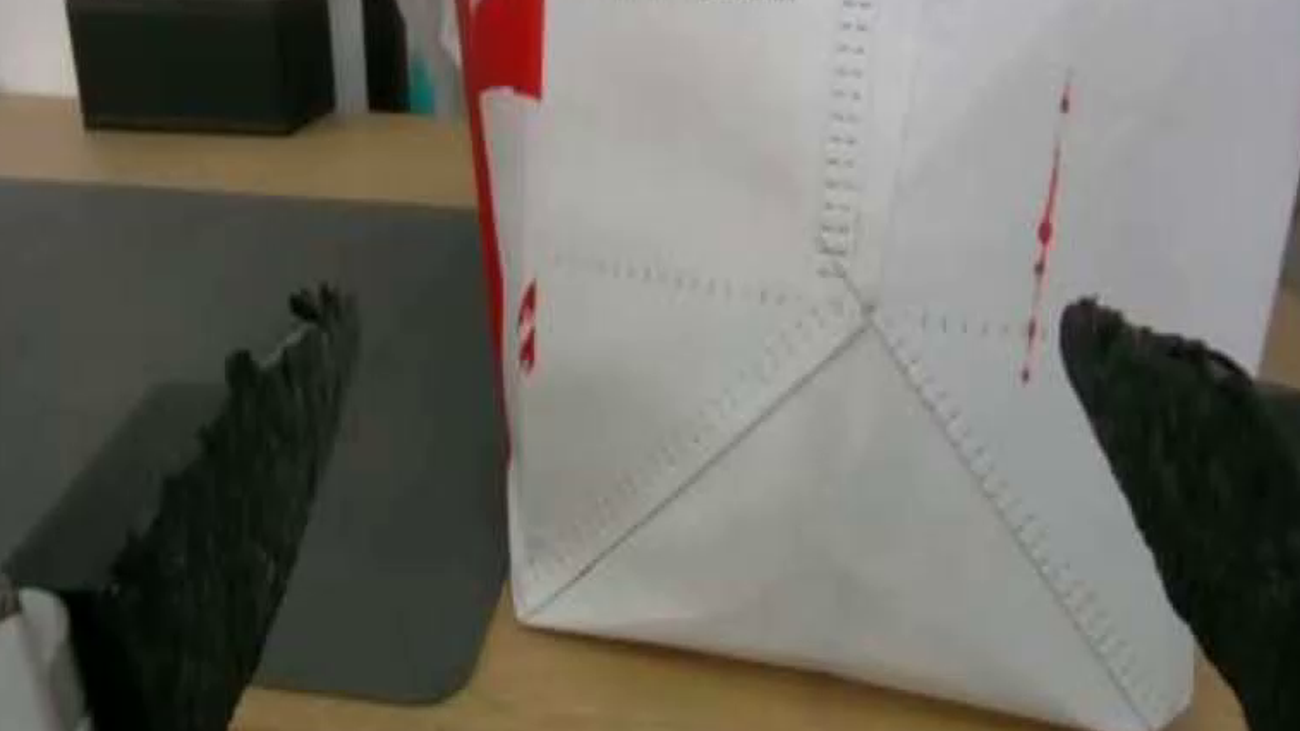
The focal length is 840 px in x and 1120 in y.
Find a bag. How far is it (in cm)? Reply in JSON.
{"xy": [842, 217], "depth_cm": 22.0}
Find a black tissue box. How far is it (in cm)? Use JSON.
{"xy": [200, 52], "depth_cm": 76.3}
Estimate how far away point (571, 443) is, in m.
0.257
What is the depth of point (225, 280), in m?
0.522
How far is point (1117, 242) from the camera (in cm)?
20.7
